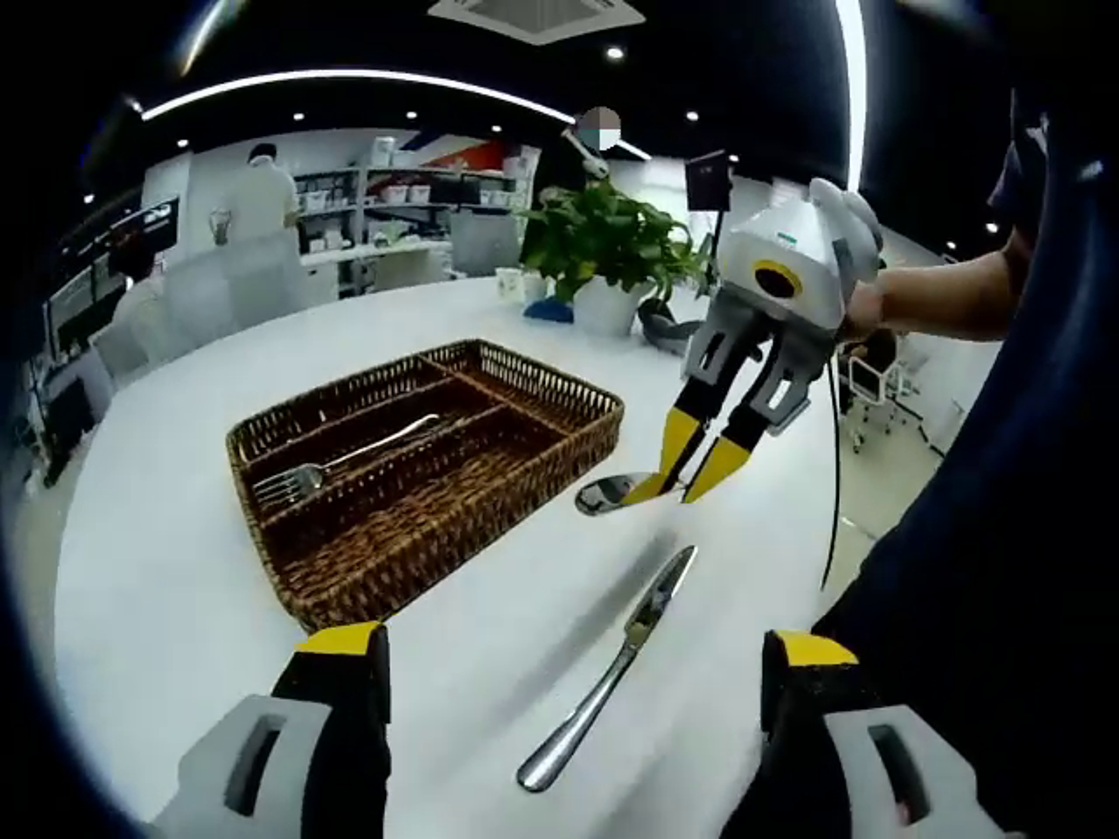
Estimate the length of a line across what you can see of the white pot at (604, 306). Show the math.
Real span ≈ 13.4 cm
Opposite edges: (573, 302), (636, 311)
Span in the image = √((636 − 573)² + (311 − 302)²) = 64 px
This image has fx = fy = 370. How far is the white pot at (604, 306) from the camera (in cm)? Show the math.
Depth = focal length × real span / span in the image = 370 × 13.4 / 64 = 77.5 cm
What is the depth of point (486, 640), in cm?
20.2
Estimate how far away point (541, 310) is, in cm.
79.0
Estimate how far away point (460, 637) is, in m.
0.200
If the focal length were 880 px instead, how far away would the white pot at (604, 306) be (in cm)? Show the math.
Depth = focal length × real span / span in the image = 880 × 13.4 / 64 = 184.2 cm
